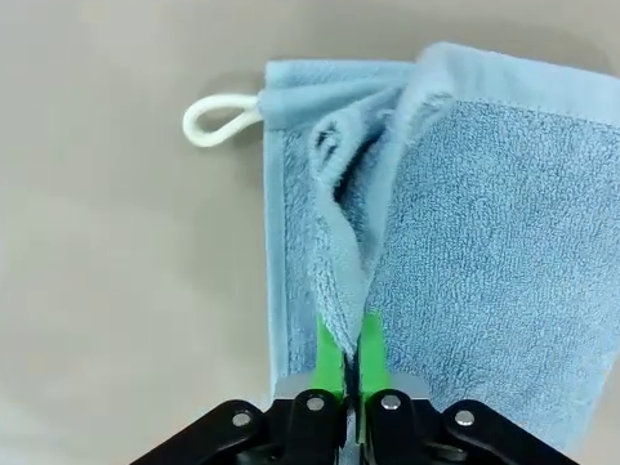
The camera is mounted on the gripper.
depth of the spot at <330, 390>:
11.0 cm
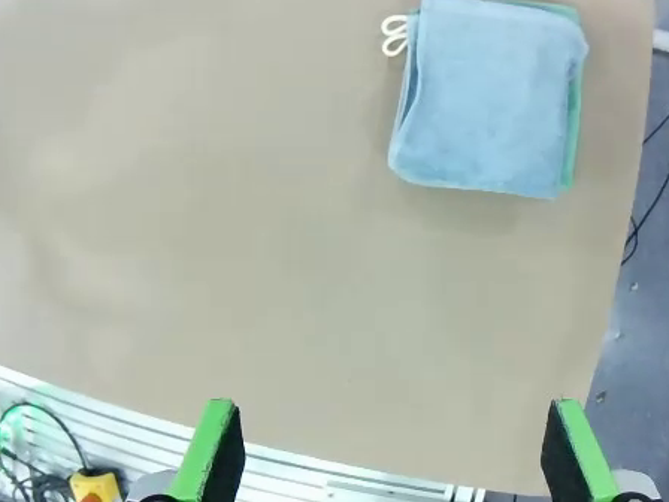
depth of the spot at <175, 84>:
59.3 cm
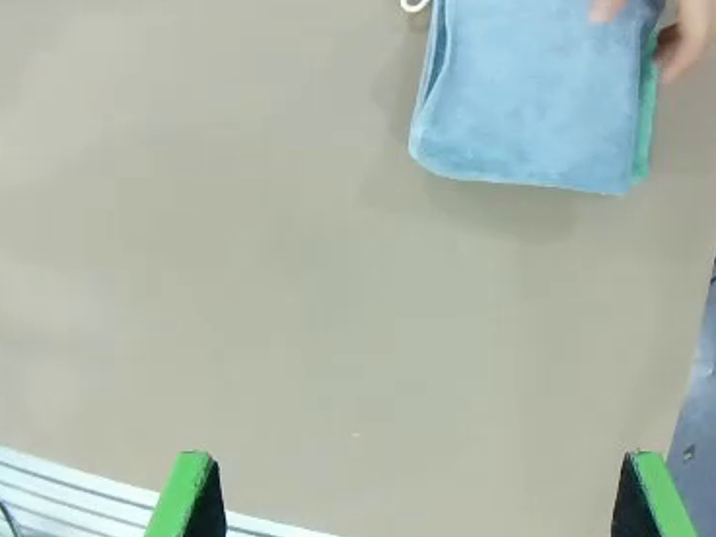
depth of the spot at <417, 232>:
57.1 cm
